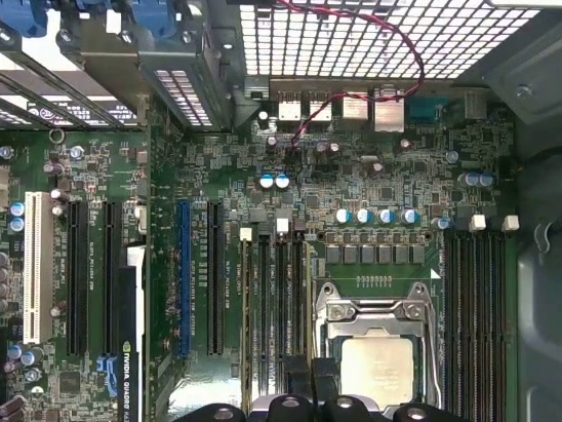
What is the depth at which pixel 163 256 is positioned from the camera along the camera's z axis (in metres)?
0.194

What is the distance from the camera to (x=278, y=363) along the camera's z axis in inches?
9.42

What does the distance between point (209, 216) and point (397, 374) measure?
145 mm

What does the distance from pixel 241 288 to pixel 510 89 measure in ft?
0.581

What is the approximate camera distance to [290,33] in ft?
0.543

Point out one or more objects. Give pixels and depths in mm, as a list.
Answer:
- socket (372,361): 238 mm

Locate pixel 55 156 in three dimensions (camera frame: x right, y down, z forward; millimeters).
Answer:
(-135, -33, 244)

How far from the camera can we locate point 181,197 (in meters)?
0.243

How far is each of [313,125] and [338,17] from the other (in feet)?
0.310

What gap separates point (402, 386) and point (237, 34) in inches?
8.27

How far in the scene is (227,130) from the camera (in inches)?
9.72

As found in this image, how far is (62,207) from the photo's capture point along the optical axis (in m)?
0.234

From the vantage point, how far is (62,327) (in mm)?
239

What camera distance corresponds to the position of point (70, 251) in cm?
23.3

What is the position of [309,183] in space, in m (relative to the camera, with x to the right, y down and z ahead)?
(0.017, -0.017, 0.249)

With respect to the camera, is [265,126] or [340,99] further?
[265,126]

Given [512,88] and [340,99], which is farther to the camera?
[340,99]
